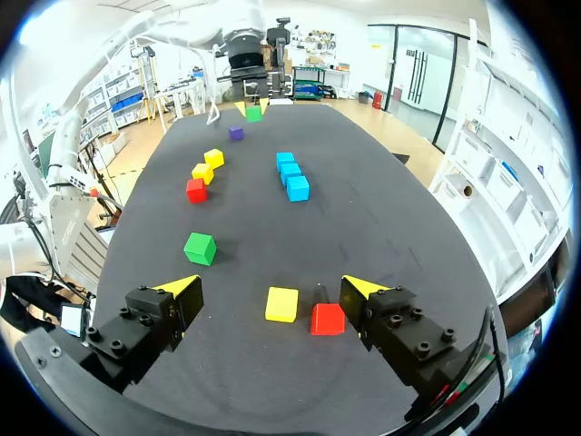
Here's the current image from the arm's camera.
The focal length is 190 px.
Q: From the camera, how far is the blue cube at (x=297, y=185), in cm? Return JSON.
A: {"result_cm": 30.3}
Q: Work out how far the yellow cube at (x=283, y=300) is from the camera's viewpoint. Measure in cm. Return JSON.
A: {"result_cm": 17.7}
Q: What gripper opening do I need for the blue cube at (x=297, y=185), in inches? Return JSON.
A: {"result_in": 1.4}
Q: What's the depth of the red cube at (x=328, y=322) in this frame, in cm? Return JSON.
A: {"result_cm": 16.0}
